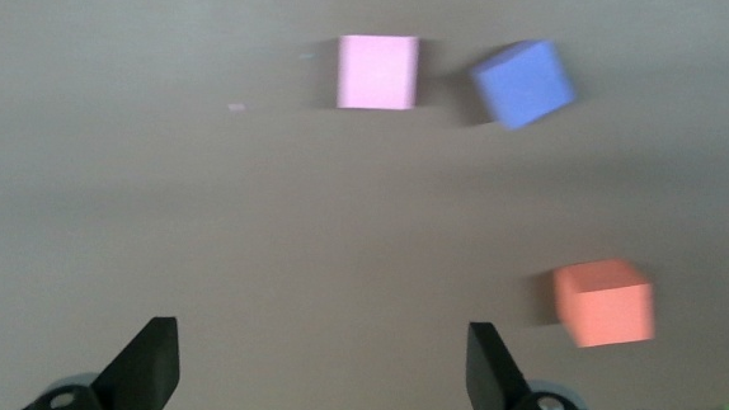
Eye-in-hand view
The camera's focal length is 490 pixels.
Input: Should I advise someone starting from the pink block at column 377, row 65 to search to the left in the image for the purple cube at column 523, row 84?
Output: no
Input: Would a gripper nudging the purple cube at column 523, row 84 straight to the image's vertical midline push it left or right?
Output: left
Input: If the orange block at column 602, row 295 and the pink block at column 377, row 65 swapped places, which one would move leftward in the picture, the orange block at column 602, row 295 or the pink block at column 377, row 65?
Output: the orange block
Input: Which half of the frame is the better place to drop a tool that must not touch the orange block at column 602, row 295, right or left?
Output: left
